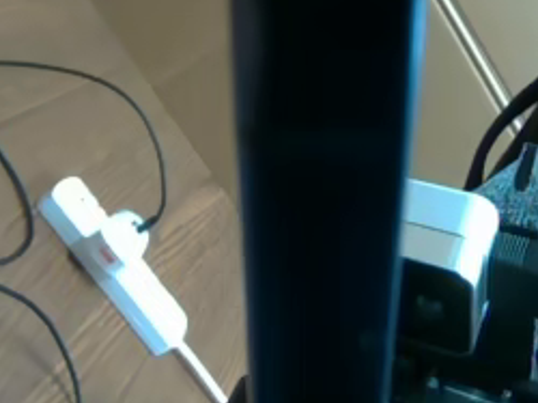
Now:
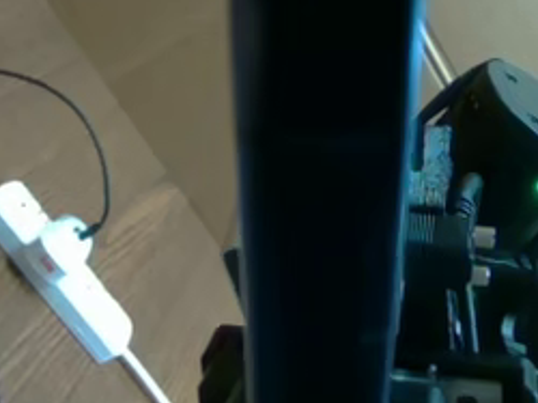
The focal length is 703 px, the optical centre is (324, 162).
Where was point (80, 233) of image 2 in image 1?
[138, 227]
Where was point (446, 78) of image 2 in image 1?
[489, 78]
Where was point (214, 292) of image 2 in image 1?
hidden
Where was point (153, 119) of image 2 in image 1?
[199, 123]
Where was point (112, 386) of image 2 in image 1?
[169, 378]
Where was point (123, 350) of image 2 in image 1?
[179, 342]
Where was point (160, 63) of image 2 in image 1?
[205, 68]
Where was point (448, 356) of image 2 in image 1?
moved
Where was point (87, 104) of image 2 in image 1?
[136, 108]
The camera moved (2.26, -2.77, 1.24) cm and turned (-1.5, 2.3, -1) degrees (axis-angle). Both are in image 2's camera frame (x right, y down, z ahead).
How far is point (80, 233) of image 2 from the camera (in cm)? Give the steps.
Match in image 1: (138, 227)
Lens distortion: small
Corrected for the turn = (138, 227) rotated by (1.5, -2.3, 1) degrees = (107, 206)
Disparity in x = 107 − 80 = 27 px
Pixels from centre = 107 − 324 = -217 px
Depth = (focal length × move right − pixels from centre × move ahead) / disparity = (703 × 2.26 − (-217) × 1.24) / 27 = (1588.78 − (-269.08)) / 27 = 1857.86 / 27 = 68.8 cm
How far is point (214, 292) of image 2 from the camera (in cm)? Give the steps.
Match in image 1: hidden, so can't triangulate
Depth ≈ 102.6 cm
